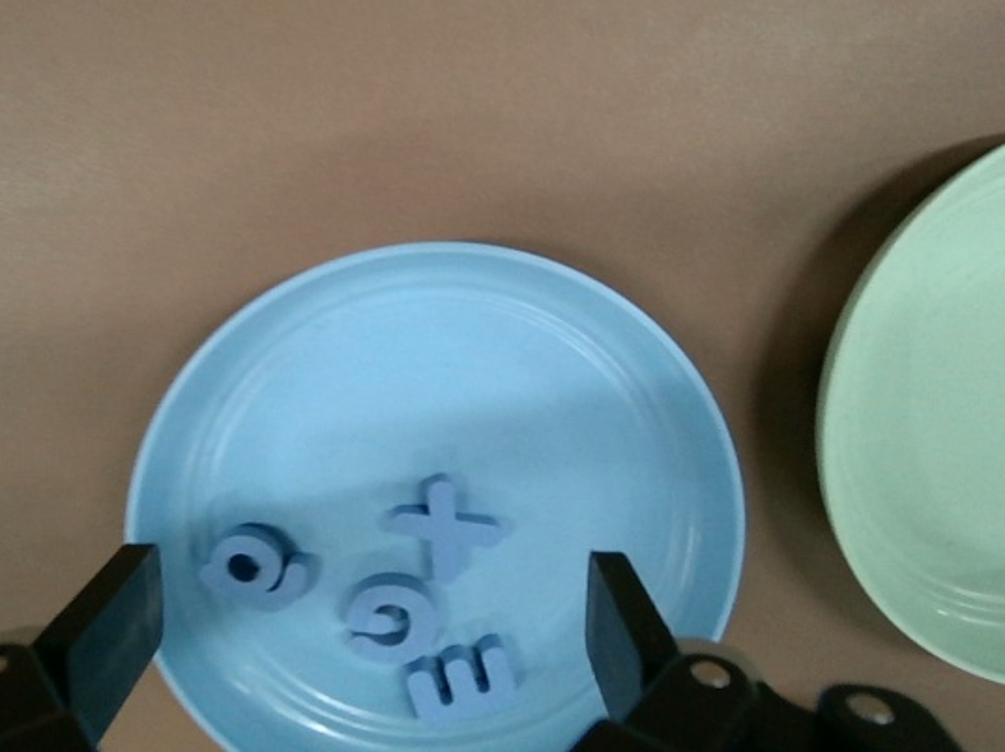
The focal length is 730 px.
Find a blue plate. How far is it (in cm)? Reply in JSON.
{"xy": [476, 363], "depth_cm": 24.4}
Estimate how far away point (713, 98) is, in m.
0.239
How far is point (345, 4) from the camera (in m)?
0.230
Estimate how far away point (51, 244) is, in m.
0.237
